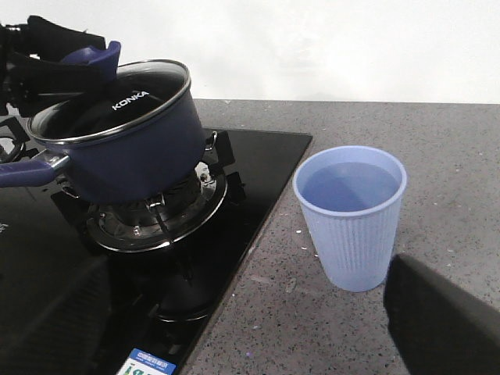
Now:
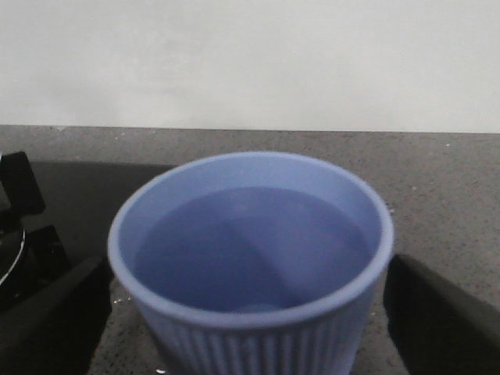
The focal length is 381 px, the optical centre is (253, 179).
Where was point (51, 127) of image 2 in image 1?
[221, 101]
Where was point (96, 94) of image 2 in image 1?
[251, 78]
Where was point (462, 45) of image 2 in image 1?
out of view
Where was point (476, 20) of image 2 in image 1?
out of view
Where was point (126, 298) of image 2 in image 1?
[284, 214]
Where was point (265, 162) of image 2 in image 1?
[358, 150]
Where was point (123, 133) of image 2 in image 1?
[269, 106]
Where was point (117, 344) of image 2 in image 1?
[282, 234]
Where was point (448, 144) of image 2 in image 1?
out of view
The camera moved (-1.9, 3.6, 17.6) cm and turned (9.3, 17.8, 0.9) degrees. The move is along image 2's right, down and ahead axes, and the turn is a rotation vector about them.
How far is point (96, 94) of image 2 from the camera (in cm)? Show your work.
Same point in image 1: (251, 78)
Lens distortion: small
Without the rotation = (251, 78) rotated by (-9.3, -17.8, -0.9) degrees = (129, 140)
Parallax in y = 140 - 94 = 46 px
Pixels from centre = 140 - 179 = -39 px
Depth = (focal length * move down - pixels from centre * move ahead) / parallax = (381 * 3.6 - (-39) * 17.6) / 46 = (1371.6 - (-686.4)) / 46 = 2058 / 46 = 44.7 cm
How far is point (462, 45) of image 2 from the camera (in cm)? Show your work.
Same point in image 1: out of view, so can't triangulate
Estimated depth ≈ 35.4 cm
